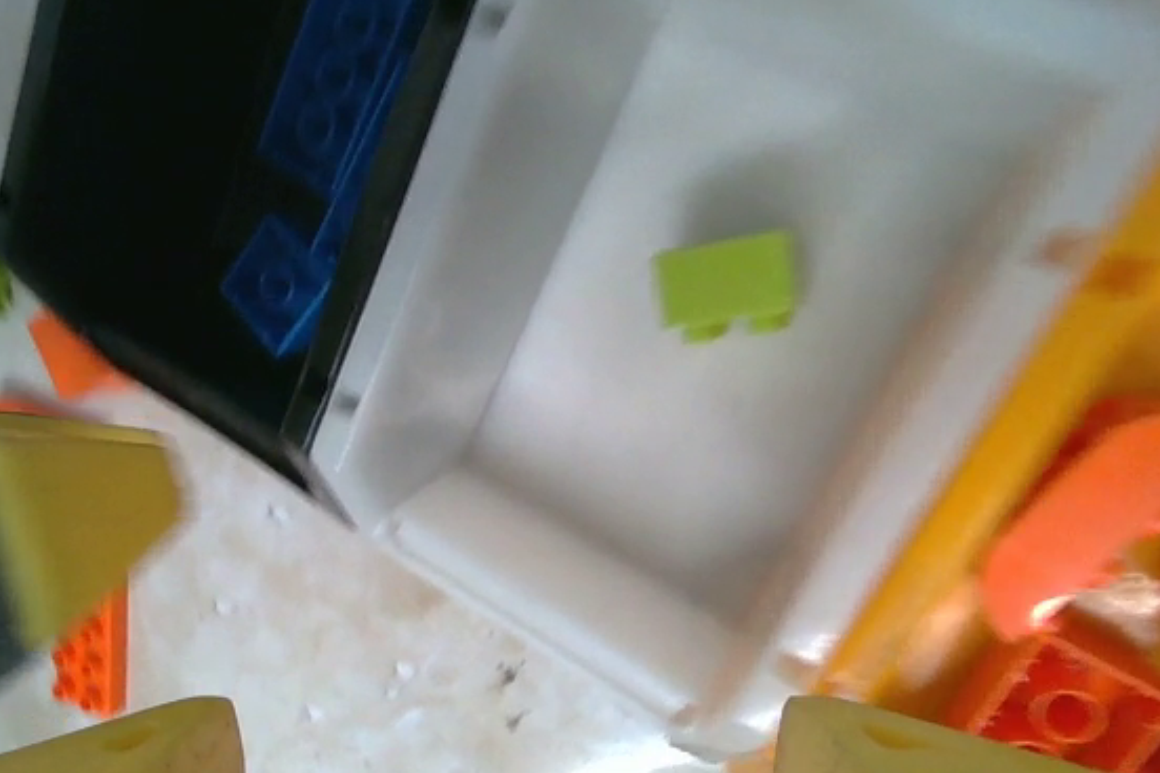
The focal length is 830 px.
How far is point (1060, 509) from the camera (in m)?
0.18
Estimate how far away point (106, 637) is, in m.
0.34
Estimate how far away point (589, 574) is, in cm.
23.6
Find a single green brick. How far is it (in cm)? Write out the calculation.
Location: (730, 284)
Opposite edges: (660, 300), (801, 276)
Size in the image = sqrt((801 - 660)^2 + (300 - 276)^2) = 143 px
True size: about 3.3 cm
Depth = focal length * true size / size in the image = 830 * 3.3 / 143 = 19.2 cm
